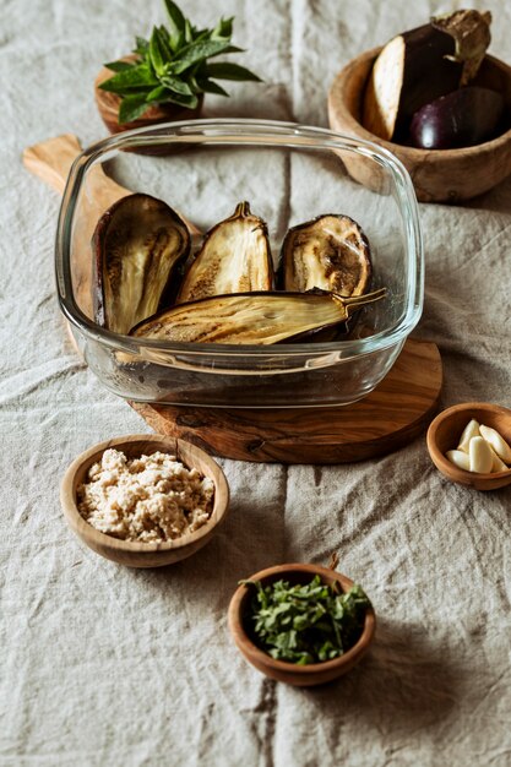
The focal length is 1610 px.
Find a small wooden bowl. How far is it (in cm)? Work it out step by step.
Pixel: (134, 548)
Edges: (63, 507), (228, 496)
Size in pixels = √((228 − 63)² + (507 − 496)²) = 165 px
Actual size ≈ 9.3 cm
Depth = focal length × actual size ÷ size in pixels = 1610 × 9.3 ÷ 165 = 90.7 cm
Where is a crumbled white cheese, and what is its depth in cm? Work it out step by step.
Pixel: (145, 498)
Edges: (77, 493), (212, 502)
Size in pixels = √((212 − 77)² + (502 − 493)²) = 135 px
Actual size ≈ 7.7 cm
Depth = focal length × actual size ÷ size in pixels = 1610 × 7.7 ÷ 135 = 91.8 cm
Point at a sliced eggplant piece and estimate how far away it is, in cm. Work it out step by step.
Pixel: (253, 317)
Edges: (132, 330), (385, 293)
Size in pixels = √((385 − 132)² + (330 − 293)²) = 256 px
Actual size ≈ 15.5 cm
Depth = focal length × actual size ÷ size in pixels = 1610 × 15.5 ÷ 256 = 97.5 cm
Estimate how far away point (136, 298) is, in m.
1.018
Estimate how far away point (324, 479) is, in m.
0.988
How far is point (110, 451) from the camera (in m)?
0.948
